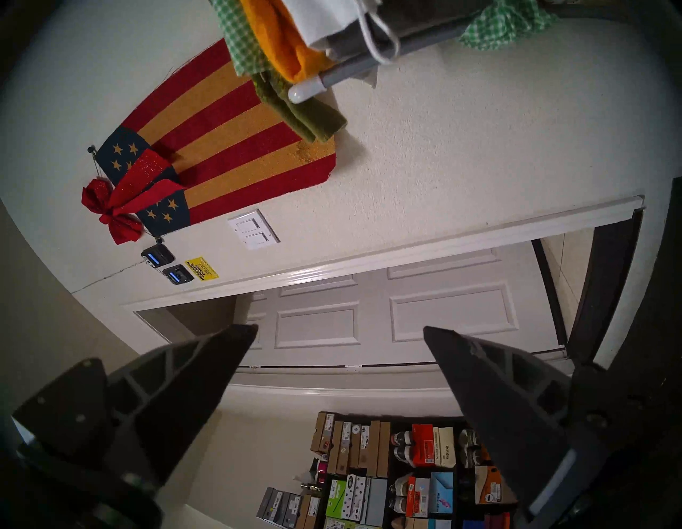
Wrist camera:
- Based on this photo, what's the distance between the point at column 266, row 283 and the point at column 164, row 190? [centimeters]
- 40.7 cm.
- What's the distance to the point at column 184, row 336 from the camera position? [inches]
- 59.9 in.
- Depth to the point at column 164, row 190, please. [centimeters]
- 64.4 cm.
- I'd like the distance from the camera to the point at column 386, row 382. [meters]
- 1.225 m.
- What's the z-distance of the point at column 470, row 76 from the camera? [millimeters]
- 392 mm.
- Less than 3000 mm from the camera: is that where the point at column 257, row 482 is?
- Yes.
